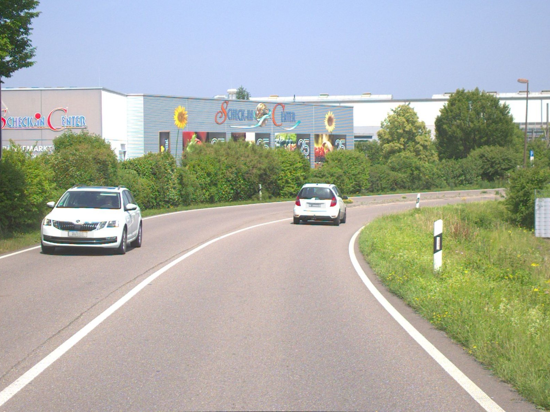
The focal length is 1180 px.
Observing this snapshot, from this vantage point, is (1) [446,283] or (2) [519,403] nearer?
(2) [519,403]

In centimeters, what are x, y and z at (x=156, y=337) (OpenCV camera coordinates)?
(-120, 133, 1193)

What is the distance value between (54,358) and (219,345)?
1.73 m

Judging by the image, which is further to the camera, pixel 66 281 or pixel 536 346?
pixel 66 281

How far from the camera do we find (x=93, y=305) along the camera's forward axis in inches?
594

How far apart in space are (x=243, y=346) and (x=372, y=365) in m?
1.67

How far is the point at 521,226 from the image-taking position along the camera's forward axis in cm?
6016

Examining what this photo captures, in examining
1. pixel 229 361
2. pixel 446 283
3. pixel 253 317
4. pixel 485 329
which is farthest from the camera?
pixel 446 283

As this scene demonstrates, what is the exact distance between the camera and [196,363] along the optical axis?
10412 mm

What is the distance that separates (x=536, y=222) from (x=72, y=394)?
2178 inches

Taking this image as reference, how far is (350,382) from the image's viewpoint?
9390 millimetres

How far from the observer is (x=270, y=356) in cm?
1074

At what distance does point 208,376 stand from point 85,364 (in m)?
1.21

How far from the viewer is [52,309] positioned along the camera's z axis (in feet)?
47.5

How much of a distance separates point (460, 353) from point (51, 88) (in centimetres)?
6384

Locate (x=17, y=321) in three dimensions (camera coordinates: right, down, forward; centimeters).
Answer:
(-299, 133, 1360)

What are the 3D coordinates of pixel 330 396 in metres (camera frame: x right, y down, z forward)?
(0.41, 1.40, 8.75)

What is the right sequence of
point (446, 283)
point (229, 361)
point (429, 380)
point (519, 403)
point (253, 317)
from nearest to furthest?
point (519, 403) → point (429, 380) → point (229, 361) → point (253, 317) → point (446, 283)

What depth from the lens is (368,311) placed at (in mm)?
14762

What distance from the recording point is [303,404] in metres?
8.50

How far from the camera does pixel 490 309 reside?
12754 mm

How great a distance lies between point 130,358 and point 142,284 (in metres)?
7.50

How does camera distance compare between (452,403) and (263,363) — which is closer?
(452,403)
